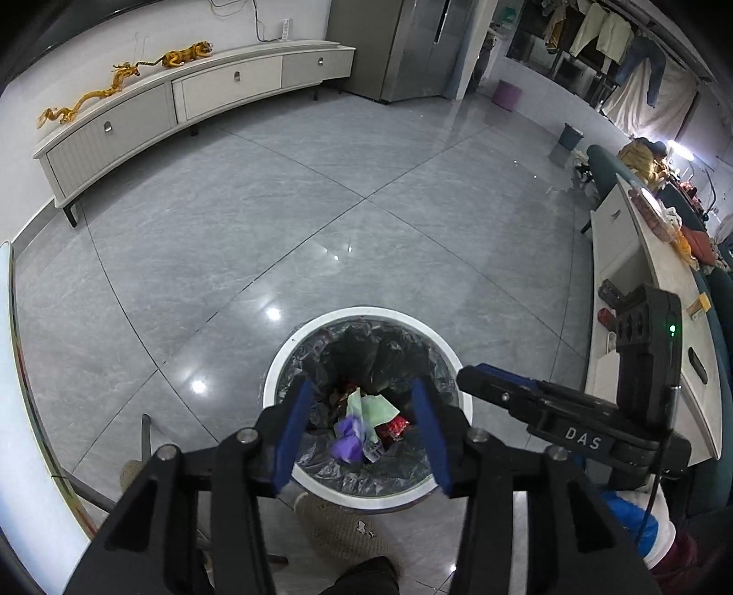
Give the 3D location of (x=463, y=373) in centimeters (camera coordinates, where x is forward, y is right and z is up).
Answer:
(17.8, 6.8, -4.4)

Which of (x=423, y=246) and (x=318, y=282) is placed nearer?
(x=318, y=282)

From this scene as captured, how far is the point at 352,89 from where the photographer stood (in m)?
1.502

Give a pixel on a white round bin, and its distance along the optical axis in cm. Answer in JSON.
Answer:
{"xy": [367, 315], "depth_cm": 35.7}

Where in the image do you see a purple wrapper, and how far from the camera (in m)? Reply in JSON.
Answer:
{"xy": [348, 440], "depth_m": 0.345}

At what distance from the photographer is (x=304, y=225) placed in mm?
794

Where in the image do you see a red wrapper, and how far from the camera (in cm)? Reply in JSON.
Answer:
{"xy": [394, 426], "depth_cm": 37.3}

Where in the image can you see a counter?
(642, 275)

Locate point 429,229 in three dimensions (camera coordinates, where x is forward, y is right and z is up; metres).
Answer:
(0.873, 0.216, 0.255)

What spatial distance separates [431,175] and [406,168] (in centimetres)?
11.2

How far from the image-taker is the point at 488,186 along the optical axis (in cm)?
113.7

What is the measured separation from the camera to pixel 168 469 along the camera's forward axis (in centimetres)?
5.7

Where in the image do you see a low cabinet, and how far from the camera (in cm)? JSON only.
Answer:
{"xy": [183, 101], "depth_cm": 77.2}

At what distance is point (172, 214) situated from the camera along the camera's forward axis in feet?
2.445

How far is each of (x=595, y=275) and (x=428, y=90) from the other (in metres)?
1.894

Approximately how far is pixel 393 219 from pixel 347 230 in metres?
0.168

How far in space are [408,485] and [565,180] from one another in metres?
2.298

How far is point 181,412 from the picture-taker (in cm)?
47.5

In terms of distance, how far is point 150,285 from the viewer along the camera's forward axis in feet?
1.983

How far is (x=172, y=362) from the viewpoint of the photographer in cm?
52.4

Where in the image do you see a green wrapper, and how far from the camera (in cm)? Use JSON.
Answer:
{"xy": [372, 408], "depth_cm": 39.9}

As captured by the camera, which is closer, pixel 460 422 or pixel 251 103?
pixel 460 422

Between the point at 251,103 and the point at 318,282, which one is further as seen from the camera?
the point at 251,103
